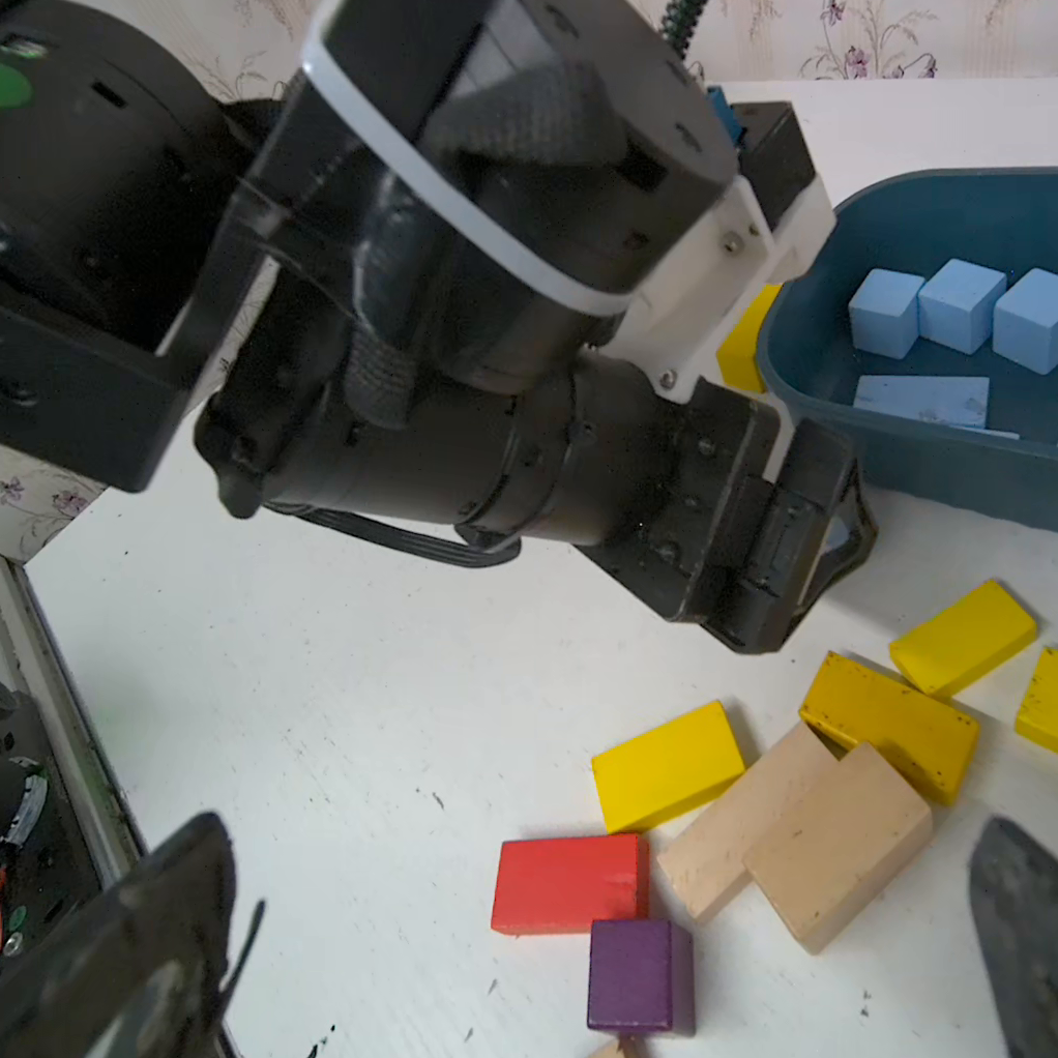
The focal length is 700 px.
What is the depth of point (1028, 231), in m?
0.383
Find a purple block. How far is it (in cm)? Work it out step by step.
Location: (638, 971)
Opposite edges: (589, 975), (692, 977)
Size in the image = sqrt((692 - 589)^2 + (977 - 975)^2) = 103 px
True size: about 3.5 cm
Distance from the camera = focal length * true size / size in the image = 700 * 3.5 / 103 = 23.8 cm
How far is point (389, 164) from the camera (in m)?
0.112
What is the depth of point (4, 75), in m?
0.119
